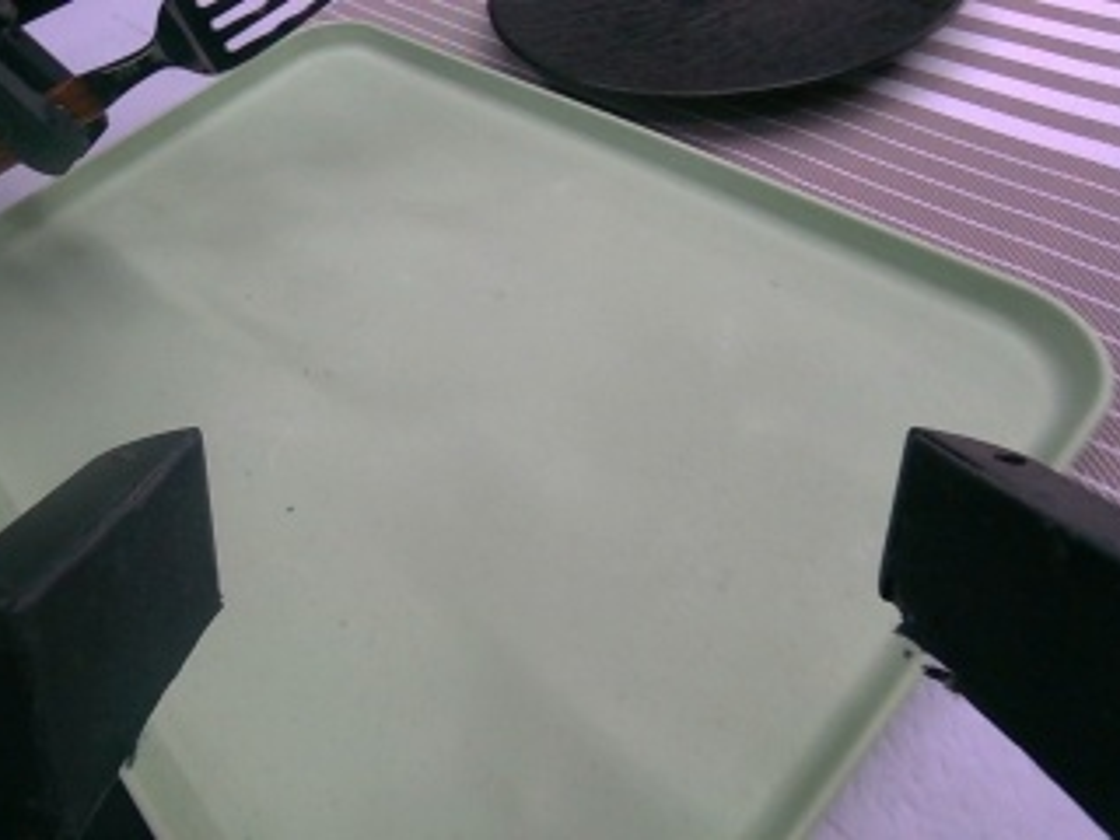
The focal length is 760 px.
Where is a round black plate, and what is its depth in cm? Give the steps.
Location: (635, 47)
Endpoints: (516, 49), (901, 49)
Span in the image = 901 − 516 = 385 px
True span ≈ 15.2 cm
Distance from the camera = focal length × true span / span in the image = 760 × 15.2 / 385 = 30.0 cm
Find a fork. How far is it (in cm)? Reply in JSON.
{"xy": [215, 54], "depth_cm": 26.6}
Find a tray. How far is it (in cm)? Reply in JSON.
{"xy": [554, 365], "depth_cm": 24.6}
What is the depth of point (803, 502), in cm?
20.4
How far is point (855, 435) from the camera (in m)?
0.213
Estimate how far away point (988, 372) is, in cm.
21.6
